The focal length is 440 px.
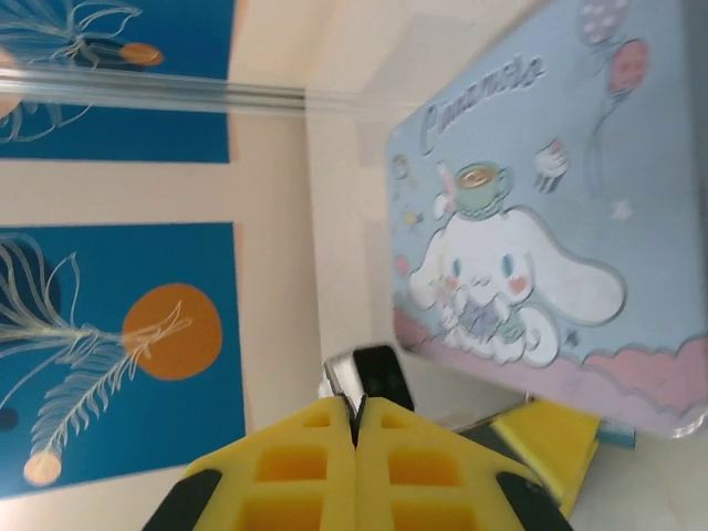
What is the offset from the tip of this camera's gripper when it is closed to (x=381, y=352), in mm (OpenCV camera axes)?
(15, 15, 150)

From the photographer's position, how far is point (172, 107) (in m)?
0.770

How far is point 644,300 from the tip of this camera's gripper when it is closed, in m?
0.081

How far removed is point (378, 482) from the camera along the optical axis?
6.1 centimetres

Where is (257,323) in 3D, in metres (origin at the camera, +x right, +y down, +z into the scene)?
(-0.171, 0.105, 0.786)

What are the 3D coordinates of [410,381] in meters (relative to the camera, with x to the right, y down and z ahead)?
(0.056, 0.110, 0.415)

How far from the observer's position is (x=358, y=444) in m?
0.071

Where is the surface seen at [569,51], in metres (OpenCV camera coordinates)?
(0.065, -0.064, 0.129)

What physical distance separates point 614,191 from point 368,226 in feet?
1.269

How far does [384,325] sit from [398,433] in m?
0.400

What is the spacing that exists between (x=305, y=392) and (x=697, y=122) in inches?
30.32

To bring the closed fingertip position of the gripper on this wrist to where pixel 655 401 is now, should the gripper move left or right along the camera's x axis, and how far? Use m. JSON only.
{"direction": "right", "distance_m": 0.077}

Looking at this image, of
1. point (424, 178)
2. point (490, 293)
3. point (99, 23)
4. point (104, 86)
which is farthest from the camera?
point (104, 86)

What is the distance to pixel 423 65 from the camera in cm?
36.4

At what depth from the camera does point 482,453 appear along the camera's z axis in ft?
0.226

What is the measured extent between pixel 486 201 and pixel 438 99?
0.060 m

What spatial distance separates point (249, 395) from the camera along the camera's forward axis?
0.771m

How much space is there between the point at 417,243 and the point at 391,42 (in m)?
0.283

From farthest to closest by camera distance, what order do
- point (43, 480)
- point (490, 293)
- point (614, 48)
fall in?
point (43, 480) > point (490, 293) > point (614, 48)

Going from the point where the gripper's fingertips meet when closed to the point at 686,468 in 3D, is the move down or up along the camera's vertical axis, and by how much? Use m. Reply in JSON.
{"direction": "down", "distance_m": 0.049}

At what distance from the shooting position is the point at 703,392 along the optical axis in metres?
0.101

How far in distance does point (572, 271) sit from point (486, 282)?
0.044 metres

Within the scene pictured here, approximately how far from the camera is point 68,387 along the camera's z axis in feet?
2.244

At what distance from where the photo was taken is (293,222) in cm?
82.5

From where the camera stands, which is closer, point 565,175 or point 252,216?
point 565,175

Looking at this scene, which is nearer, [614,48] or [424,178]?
[614,48]

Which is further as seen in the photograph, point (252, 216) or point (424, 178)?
point (252, 216)
